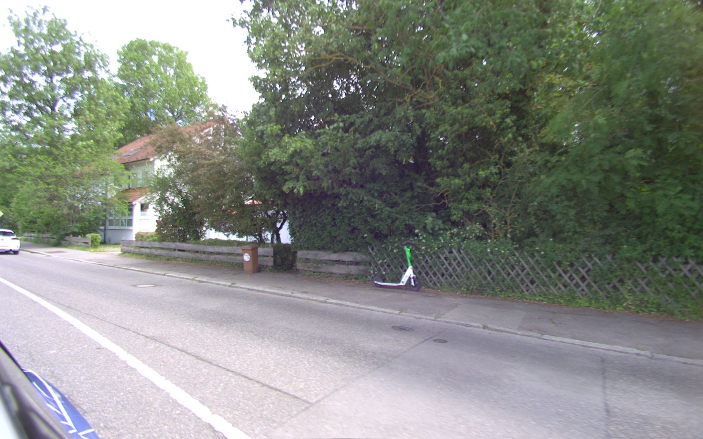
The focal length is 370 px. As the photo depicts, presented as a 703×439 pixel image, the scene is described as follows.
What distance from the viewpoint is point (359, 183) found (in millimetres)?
11347

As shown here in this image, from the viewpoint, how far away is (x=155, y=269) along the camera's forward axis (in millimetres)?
13757

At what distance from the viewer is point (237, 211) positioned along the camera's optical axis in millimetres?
13247

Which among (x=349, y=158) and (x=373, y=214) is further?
(x=373, y=214)

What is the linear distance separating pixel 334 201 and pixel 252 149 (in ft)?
8.79

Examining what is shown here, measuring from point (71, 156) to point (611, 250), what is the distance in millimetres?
32483

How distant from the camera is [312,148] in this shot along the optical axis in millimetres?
9330

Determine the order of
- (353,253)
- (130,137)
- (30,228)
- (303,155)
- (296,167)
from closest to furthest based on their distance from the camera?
(303,155) < (296,167) < (353,253) < (30,228) < (130,137)

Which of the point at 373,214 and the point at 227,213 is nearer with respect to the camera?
the point at 373,214

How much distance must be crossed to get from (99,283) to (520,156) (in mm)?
11989

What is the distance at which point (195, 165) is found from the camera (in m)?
13.6

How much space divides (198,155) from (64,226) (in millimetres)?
22709

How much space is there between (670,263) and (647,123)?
2.42 metres

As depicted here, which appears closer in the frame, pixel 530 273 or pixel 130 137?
pixel 530 273

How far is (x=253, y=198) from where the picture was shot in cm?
1258

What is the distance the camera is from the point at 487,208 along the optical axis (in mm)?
8459

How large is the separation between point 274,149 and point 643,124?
315 inches

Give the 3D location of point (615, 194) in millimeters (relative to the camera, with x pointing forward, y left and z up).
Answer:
(6946, -5123, 442)

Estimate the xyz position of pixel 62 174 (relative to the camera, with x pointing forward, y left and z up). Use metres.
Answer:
(25.07, 19.43, 2.93)

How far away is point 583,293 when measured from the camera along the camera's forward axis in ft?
23.4

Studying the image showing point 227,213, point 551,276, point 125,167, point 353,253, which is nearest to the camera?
point 551,276

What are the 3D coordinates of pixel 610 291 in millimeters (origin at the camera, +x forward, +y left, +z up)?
(6857, -4969, -1328)

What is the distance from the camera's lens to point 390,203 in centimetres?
982
